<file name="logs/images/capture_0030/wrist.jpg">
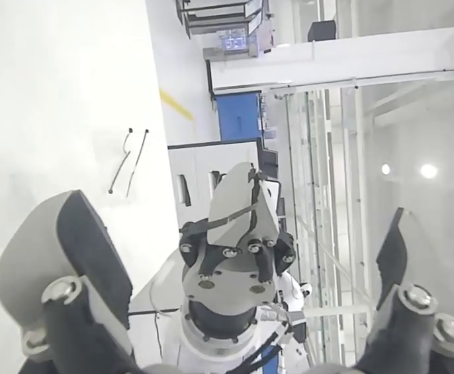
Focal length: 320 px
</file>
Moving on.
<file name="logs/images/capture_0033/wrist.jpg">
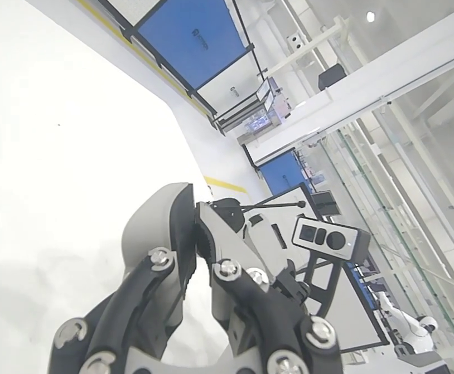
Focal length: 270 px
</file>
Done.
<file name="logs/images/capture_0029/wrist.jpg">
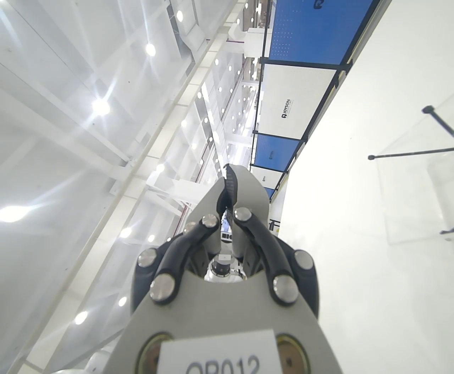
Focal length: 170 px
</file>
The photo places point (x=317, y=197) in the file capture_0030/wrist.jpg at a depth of 15.4ft.
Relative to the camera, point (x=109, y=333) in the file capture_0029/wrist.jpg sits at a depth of 20.5ft.
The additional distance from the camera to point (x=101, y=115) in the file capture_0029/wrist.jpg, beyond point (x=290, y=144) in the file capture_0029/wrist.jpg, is 6.6ft.
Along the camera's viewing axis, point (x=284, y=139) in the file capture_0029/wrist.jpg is 10.8ft out.
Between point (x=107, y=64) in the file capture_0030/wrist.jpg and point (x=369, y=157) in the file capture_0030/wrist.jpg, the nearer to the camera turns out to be point (x=107, y=64) in the file capture_0030/wrist.jpg.
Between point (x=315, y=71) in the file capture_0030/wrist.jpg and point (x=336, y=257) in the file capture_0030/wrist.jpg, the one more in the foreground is point (x=315, y=71) in the file capture_0030/wrist.jpg.
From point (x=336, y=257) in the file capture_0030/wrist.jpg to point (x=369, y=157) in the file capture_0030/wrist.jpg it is 5.4ft.
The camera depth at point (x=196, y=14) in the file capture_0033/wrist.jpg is 7.5ft.
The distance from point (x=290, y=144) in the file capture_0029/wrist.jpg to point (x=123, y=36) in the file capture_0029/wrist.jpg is 21.7ft.
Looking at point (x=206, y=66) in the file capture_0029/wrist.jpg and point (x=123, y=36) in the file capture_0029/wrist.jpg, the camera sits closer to point (x=123, y=36) in the file capture_0029/wrist.jpg.
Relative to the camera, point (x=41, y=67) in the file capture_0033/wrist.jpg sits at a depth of 1.0ft.
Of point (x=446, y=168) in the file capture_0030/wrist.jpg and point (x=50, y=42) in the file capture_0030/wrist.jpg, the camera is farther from point (x=446, y=168) in the file capture_0030/wrist.jpg.
